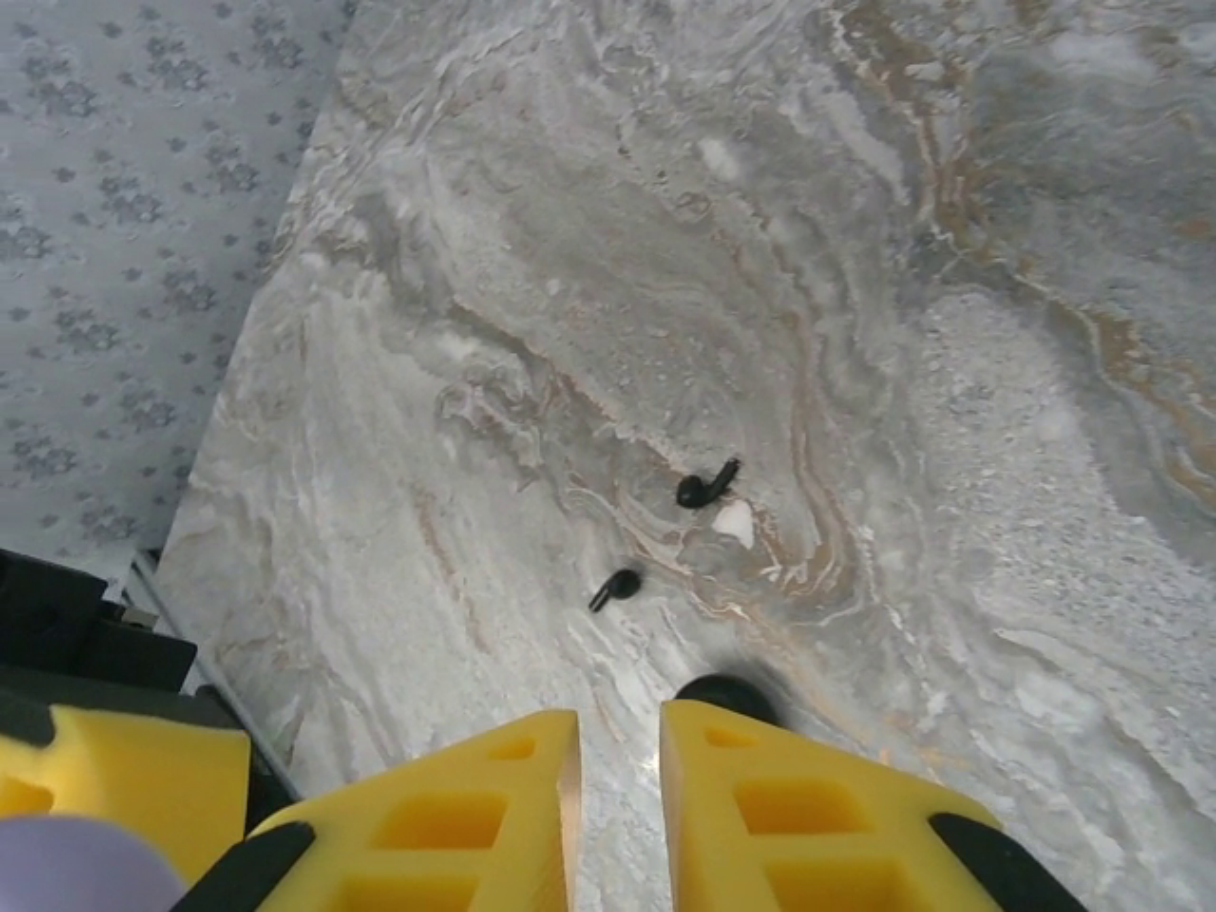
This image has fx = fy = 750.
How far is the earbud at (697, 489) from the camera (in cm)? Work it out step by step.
Real span: about 2.7 cm
Opposite edges: (677, 498), (734, 476)
Apparent span = sqrt((734 - 677)^2 + (498 - 476)^2) = 61 px
Distance from the camera = focal length * real span / apparent span = 750 * 2.7 / 61 = 33.2 cm
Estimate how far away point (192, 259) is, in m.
0.641
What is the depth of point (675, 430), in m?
0.352
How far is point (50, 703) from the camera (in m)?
0.107
